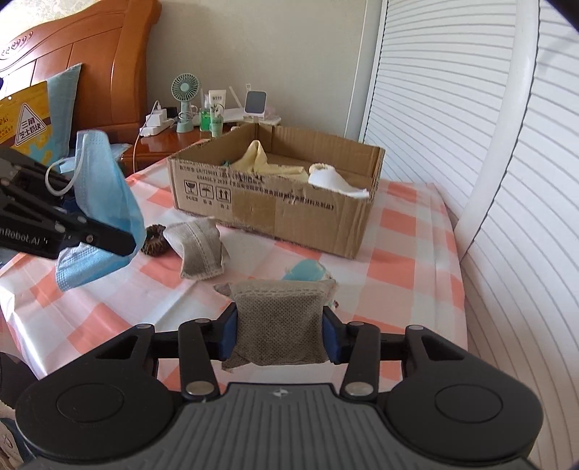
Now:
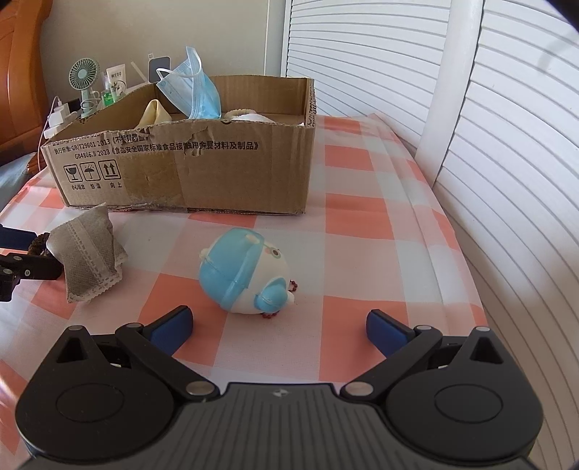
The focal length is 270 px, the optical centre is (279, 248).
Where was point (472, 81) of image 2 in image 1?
[508, 172]
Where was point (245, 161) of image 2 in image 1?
[323, 216]
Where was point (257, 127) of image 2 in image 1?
[335, 195]
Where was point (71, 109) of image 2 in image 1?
[168, 115]
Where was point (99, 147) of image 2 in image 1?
[220, 177]
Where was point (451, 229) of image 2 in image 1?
[461, 291]
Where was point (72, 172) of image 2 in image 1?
[190, 187]
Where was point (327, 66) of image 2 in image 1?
[402, 130]
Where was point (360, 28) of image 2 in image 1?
[433, 102]
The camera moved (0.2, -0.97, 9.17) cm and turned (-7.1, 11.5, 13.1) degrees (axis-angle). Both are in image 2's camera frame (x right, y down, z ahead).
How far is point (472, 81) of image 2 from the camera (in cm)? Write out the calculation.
Match in image 1: (508, 172)
Lens distortion: too large to triangulate
Estimated depth ≈ 20.5 cm
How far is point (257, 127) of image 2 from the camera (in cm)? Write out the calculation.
Match in image 1: (335, 195)
Lens distortion: too large to triangulate
Estimated depth ≈ 16.0 cm
